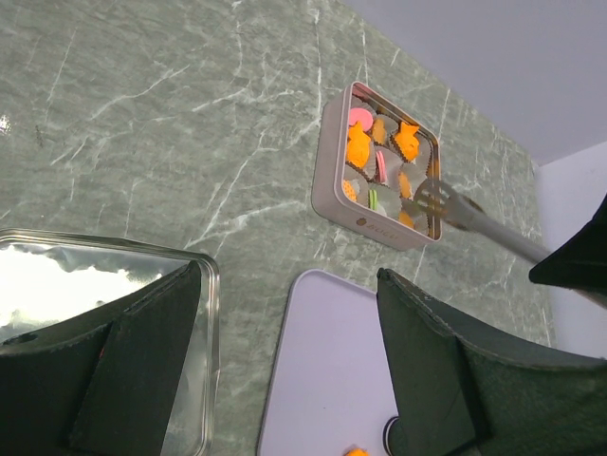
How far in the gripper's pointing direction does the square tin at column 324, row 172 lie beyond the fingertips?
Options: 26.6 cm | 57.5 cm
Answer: 26.6 cm
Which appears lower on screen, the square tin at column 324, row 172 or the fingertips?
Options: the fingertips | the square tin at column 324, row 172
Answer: the fingertips
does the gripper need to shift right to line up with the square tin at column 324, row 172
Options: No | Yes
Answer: Yes
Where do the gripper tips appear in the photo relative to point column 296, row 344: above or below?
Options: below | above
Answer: above
